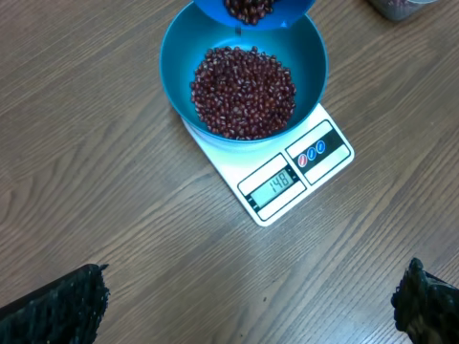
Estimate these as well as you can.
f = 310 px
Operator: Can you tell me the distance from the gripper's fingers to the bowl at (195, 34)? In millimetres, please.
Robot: 316 mm
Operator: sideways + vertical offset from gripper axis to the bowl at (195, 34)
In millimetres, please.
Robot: left by 68 mm, up by 59 mm
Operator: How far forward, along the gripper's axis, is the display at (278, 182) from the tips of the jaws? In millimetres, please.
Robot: 262 mm
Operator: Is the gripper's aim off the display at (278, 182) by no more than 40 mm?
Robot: no
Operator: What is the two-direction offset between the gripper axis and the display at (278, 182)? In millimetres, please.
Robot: right by 26 mm, down by 104 mm
